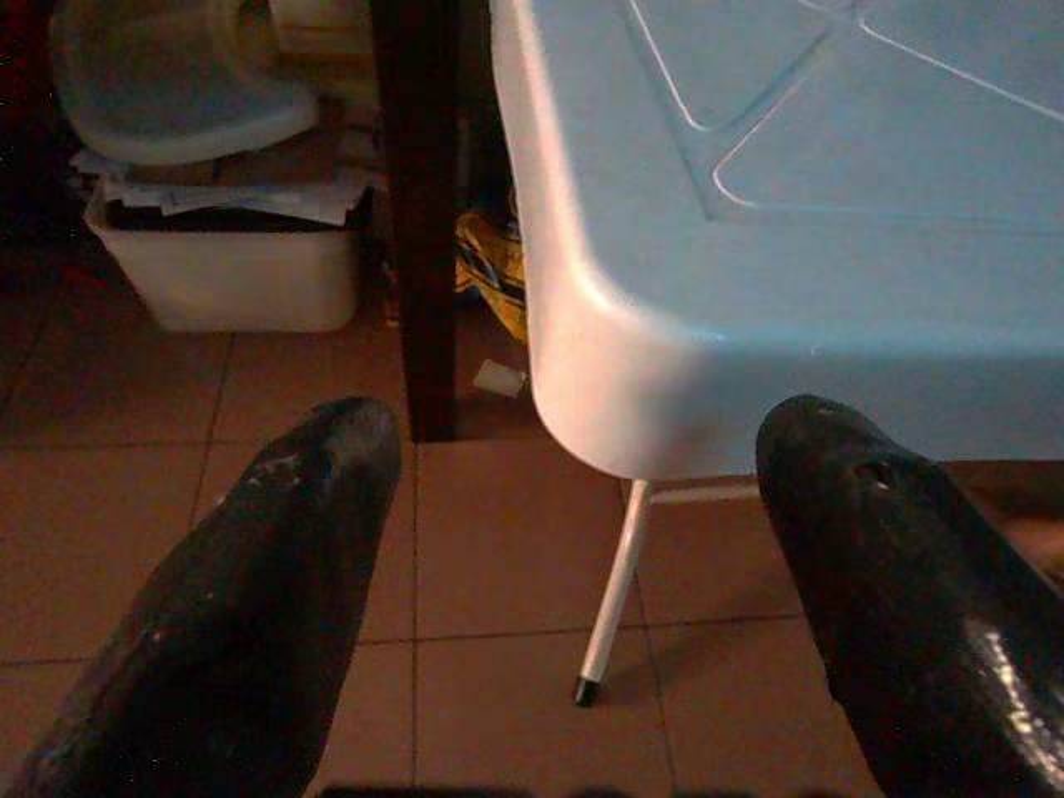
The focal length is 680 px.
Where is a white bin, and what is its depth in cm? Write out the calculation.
Location: (201, 281)
Edges: (117, 258), (355, 294)
Size in pixels = √((355 − 117)² + (294 − 258)²) = 241 px
Actual size ≈ 29.5 cm
Depth = focal length × actual size / size in pixels = 680 × 29.5 / 241 = 83.2 cm
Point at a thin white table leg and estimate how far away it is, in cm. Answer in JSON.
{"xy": [625, 557], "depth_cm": 71.1}
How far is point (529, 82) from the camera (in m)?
0.161
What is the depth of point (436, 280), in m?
0.676
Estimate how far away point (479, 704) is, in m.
0.724
